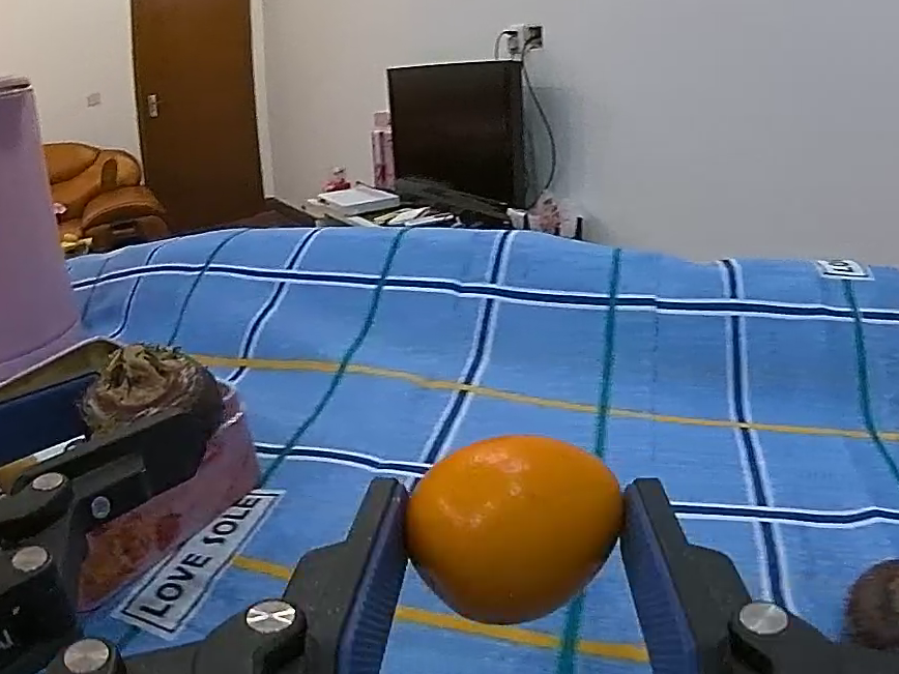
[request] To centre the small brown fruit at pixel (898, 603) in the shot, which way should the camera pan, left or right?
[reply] Right
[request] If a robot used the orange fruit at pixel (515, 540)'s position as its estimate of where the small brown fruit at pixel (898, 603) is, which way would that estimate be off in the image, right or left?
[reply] Left
